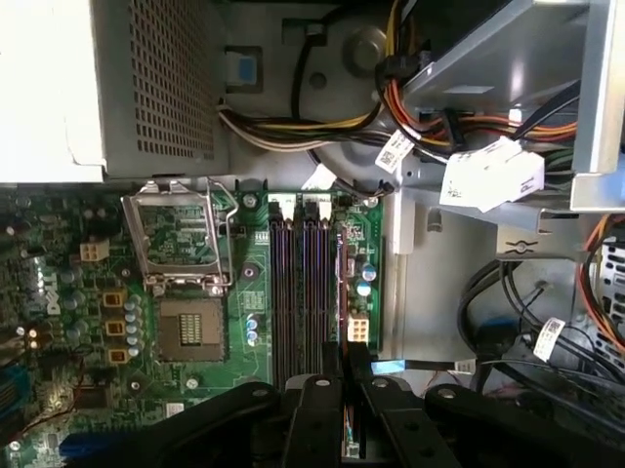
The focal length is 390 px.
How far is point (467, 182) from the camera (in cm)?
12.6
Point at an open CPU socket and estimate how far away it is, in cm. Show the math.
Pixel: (190, 327)
Edges: (141, 270), (232, 270)
Apparent span = 232 − 141 = 91 px
Real span ≈ 5.3 cm
Depth = focal length × real span / apparent span = 390 × 5.3 / 91 = 22.7 cm
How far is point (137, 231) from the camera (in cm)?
21.3
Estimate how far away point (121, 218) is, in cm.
22.8
